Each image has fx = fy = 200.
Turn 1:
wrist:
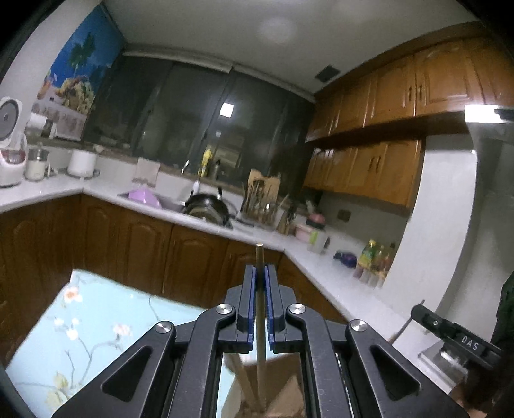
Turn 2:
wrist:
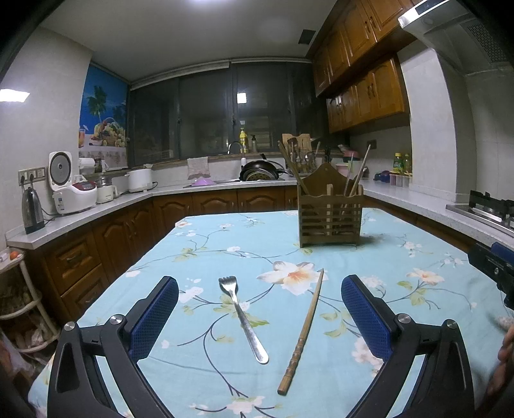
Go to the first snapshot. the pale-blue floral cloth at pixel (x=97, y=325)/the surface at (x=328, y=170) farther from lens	the surface at (x=328, y=170)
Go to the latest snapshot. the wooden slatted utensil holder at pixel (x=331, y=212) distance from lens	34.1 centimetres
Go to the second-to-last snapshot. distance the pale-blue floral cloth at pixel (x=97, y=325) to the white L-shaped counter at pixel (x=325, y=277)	90.8 centimetres
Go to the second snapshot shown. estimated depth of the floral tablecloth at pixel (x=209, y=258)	36.7 centimetres
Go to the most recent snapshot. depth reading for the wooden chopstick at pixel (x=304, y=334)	16.8 centimetres
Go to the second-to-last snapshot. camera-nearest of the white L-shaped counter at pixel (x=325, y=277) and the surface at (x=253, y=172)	the white L-shaped counter at pixel (x=325, y=277)
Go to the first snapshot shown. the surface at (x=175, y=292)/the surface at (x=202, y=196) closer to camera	the surface at (x=175, y=292)
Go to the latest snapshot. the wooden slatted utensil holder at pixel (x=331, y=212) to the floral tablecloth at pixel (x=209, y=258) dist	23.5 centimetres
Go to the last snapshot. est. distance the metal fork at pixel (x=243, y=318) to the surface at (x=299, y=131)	222.0 centimetres
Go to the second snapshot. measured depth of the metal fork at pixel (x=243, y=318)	20.0 centimetres
